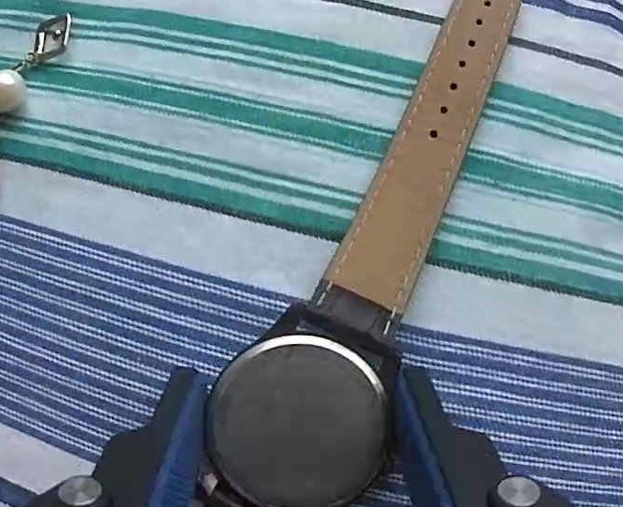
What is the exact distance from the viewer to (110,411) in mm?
127

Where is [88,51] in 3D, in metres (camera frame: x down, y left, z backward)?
(-0.054, 0.060, -0.139)

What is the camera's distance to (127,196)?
134mm

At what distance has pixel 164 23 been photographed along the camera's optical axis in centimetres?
13.9

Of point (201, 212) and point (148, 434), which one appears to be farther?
point (201, 212)

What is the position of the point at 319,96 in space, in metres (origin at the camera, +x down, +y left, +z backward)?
(-0.038, -0.002, -0.136)

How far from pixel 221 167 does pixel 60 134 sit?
0.045m

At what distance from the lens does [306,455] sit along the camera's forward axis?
0.364 ft

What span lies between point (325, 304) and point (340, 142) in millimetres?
39

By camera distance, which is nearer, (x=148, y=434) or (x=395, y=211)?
(x=148, y=434)

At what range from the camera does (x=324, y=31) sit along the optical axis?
138 millimetres

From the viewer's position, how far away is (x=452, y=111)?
0.421 feet

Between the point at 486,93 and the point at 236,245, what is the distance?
0.070 metres

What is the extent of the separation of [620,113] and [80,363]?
151 millimetres

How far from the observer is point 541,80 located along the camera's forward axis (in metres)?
0.135

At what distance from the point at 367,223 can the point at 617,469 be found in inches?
3.47

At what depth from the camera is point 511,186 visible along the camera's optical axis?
13.1 centimetres

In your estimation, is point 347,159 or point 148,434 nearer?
point 148,434

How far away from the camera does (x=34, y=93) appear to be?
13.9 cm

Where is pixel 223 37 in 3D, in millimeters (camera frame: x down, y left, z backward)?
(-55, 22, -138)

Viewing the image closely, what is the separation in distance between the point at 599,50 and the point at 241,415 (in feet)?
0.423
